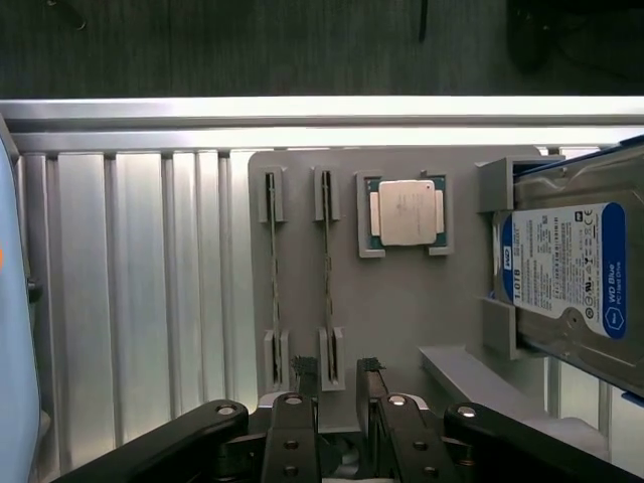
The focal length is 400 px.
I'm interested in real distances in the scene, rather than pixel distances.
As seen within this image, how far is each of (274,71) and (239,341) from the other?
100.3 centimetres

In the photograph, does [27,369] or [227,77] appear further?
[227,77]

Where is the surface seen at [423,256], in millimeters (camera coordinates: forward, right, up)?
(278, 71, -7)

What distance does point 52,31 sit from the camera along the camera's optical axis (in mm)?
1080

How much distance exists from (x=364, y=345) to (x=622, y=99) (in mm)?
264

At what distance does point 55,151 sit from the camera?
0.28 metres

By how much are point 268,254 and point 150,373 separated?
0.12 meters

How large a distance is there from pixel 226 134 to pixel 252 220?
6.5cm

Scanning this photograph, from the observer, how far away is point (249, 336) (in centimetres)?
28.4

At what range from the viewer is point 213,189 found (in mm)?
283

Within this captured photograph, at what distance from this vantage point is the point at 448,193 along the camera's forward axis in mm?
266

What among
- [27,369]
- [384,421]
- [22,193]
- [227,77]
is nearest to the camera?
[384,421]

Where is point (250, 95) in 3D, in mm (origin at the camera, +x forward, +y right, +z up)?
(1111, -200, 425)

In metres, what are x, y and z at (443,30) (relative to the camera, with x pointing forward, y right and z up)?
(1.143, 0.355, 0.627)

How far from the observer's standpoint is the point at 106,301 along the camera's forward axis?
0.923 feet

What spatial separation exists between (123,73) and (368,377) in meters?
1.23

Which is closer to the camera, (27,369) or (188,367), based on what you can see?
(27,369)

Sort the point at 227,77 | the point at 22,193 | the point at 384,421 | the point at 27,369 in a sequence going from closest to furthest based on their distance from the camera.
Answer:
the point at 384,421 → the point at 27,369 → the point at 22,193 → the point at 227,77

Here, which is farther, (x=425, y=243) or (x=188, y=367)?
(x=188, y=367)

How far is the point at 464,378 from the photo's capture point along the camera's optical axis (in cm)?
22.7

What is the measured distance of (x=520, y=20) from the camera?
1.16m

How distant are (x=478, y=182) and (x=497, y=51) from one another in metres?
1.10

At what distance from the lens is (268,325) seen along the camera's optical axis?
275 millimetres
